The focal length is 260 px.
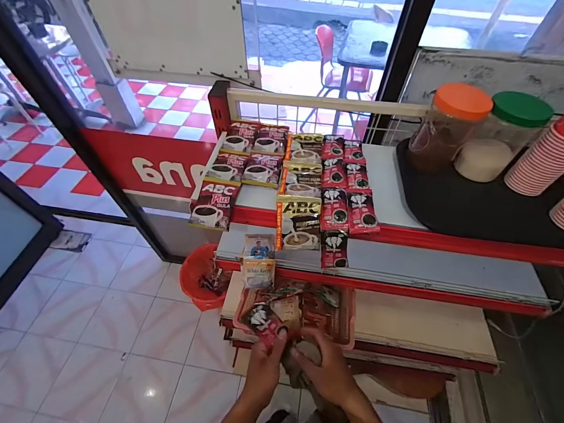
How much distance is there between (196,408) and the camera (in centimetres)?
136.1

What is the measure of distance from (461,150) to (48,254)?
238.5 centimetres

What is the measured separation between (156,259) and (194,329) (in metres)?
0.58

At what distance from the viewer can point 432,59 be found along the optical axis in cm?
57.9

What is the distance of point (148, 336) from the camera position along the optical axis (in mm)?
1476

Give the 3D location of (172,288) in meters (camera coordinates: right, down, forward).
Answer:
(-0.704, 0.496, 1.684)

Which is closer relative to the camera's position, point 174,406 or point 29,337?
point 174,406

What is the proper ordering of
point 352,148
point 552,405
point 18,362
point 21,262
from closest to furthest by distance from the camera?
1. point 352,148
2. point 552,405
3. point 18,362
4. point 21,262

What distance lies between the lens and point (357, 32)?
7.368 ft

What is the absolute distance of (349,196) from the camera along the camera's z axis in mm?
516

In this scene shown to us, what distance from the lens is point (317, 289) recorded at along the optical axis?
86.5cm

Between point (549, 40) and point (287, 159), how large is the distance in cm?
148.3

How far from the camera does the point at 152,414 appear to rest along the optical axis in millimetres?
1306

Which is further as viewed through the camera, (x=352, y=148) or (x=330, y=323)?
(x=330, y=323)

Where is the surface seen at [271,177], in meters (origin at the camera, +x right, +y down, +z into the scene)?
(-0.023, -0.072, 0.547)

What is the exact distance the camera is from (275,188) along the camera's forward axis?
21.58 inches

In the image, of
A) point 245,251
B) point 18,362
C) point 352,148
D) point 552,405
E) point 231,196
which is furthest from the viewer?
point 18,362

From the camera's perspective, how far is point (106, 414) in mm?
1307

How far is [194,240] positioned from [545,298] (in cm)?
158.3

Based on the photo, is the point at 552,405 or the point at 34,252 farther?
the point at 34,252

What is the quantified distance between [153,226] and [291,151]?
1.16 meters

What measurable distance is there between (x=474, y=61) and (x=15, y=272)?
97.77 inches

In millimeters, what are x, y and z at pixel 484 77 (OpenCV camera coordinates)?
(449, -298, 583)
